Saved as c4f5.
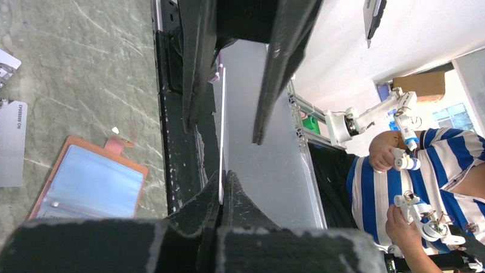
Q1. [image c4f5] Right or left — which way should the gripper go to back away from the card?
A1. Right.

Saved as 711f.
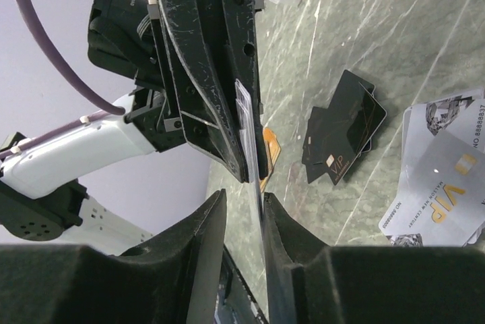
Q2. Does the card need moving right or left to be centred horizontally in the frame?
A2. Left.

